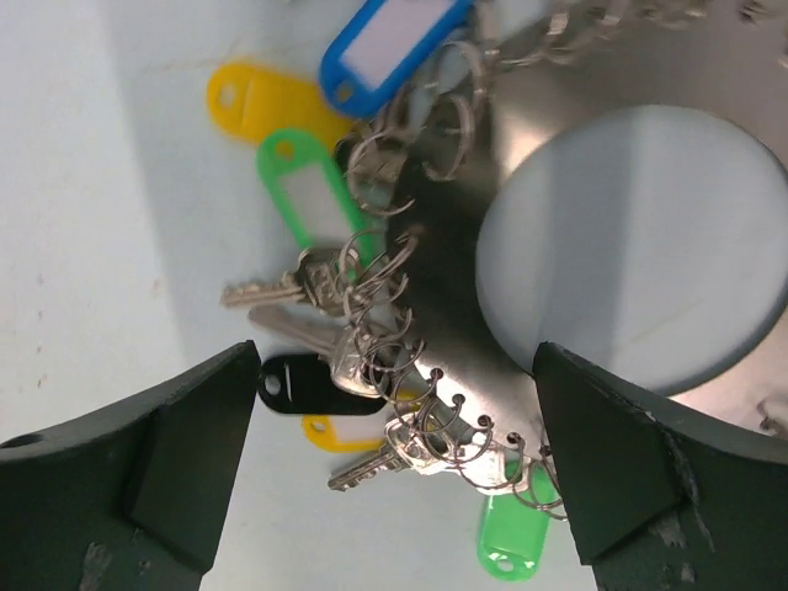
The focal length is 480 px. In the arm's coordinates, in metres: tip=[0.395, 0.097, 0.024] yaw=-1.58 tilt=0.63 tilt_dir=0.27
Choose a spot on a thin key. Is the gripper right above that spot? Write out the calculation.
Thin key: pixel (384, 461)
Spot straight below the gripper: (406, 333)
Gap right in the picture ≈ -0.010 m
Gap up in the picture ≈ -0.054 m
Picture right, in the arm's axes = (cos(yaw), sin(yaw)) = (cos(-1.58), sin(-1.58)) = (-0.009, -1.000)
Picture up, in the arm's axes = (-sin(yaw), cos(yaw)) = (1.000, -0.009)
Move = gap right * picture right + gap up * picture up = -0.010 * (-0.009, -1.000) + (-0.054) * (1.000, -0.009) = (-0.054, 0.010) m
New position = tip + move = (0.395, 0.097) + (-0.054, 0.010) = (0.341, 0.107) m
Distance to move = sqrt((-0.054)^2 + 0.010^2) = 0.055 m
Lined up (within 0.02 m)? 0.055 >= 0.02, so no
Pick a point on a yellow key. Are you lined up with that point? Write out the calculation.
Yellow key: pixel (255, 101)
Spot straight below the gripper: (406, 333)
Gap right in the picture ≈ -0.051 m
Gap up in the picture ≈ 0.077 m
Picture right, in the arm's axes = (cos(yaw), sin(yaw)) = (cos(-1.58), sin(-1.58)) = (-0.009, -1.000)
Picture up, in the arm's axes = (-sin(yaw), cos(yaw)) = (1.000, -0.009)
Move = gap right * picture right + gap up * picture up = -0.051 * (-0.009, -1.000) + 0.077 * (1.000, -0.009) = (0.077, 0.050) m
New position = tip + move = (0.395, 0.097) + (0.077, 0.050) = (0.472, 0.147) m
Distance to move = sqrt(0.077^2 + 0.050^2) = 0.092 m
Lined up (within 0.02 m)? 0.092 >= 0.02, so no
